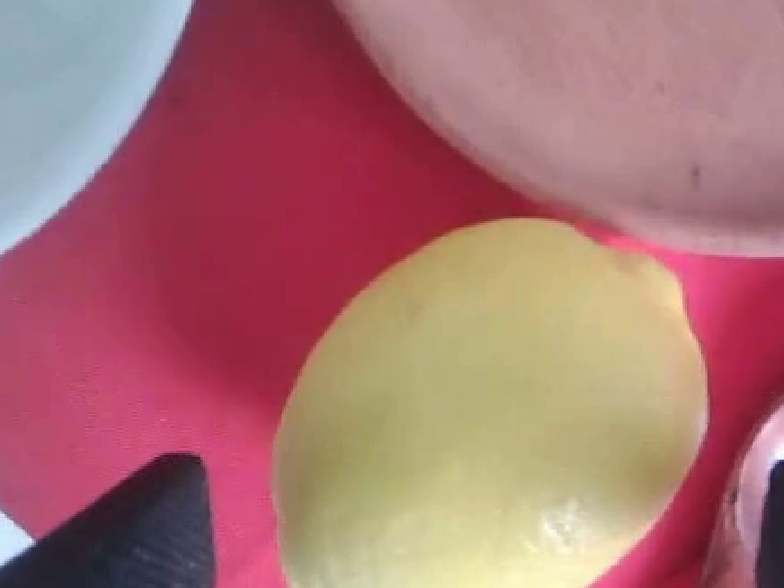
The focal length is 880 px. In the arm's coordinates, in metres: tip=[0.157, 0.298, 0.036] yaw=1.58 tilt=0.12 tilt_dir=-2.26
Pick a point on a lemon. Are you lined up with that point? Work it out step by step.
Lemon: at (490, 425)
Where the gripper would land: (495, 520)
Offset right in the picture ≈ -0.001 m
Offset up in the picture ≈ 0.014 m
Picture right, in the arm's axes = (cos(yaw), sin(yaw)) = (cos(1.58), sin(1.58)) = (-0.009, 1.000)
Picture up, in the arm's axes = (-sin(yaw), cos(yaw)) = (-1.000, -0.009)
Move = offset right · picture right + offset up · picture up = -0.001 · (-0.009, 1.000) + 0.014 · (-1.000, -0.009) = (-0.014, -0.001) m
Target = tip + move = (0.157, 0.298) + (-0.014, -0.001) = (0.143, 0.297) m
Length of the move = √((-0.014)² + (-0.001)²) = 0.014 m
Lined up (within 0.02 m)? 0.014 < 0.02, so yes
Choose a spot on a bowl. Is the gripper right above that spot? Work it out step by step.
Bowl: at (18, 54)
Where the gripper would land: (495, 520)
Offset right in the picture ≈ -0.083 m
Offset up in the picture ≈ 0.057 m
Picture right, in the arm's axes = (cos(yaw), sin(yaw)) = (cos(1.58), sin(1.58)) = (-0.009, 1.000)
Picture up, in the arm's axes = (-sin(yaw), cos(yaw)) = (-1.000, -0.009)
Move = offset right · picture right + offset up · picture up = -0.083 · (-0.009, 1.000) + 0.057 · (-1.000, -0.009) = (-0.056, -0.084) m
Target = tip + move = (0.157, 0.298) + (-0.056, -0.084) = (0.101, 0.214) m
Length of the move = √((-0.056)² + (-0.084)²) = 0.101 m
Lined up (within 0.02 m)? 0.101 ≥ 0.02, so no
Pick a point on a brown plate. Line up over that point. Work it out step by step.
Brown plate: at (686, 40)
Where the gripper would land: (495, 520)
Offset right in the picture ≈ 0.026 m
Offset up in the picture ≈ 0.062 m
Picture right, in the arm's axes = (cos(yaw), sin(yaw)) = (cos(1.58), sin(1.58)) = (-0.009, 1.000)
Picture up, in the arm's axes = (-sin(yaw), cos(yaw)) = (-1.000, -0.009)
Move = offset right · picture right + offset up · picture up = 0.026 · (-0.009, 1.000) + 0.062 · (-1.000, -0.009) = (-0.062, 0.025) m
Target = tip + move = (0.157, 0.298) + (-0.062, 0.025) = (0.095, 0.323) m
Length of the move = √((-0.062)² + 0.025²) = 0.067 m
Lined up before moving (within 0.02 m)? 0.067 ≥ 0.02, so no
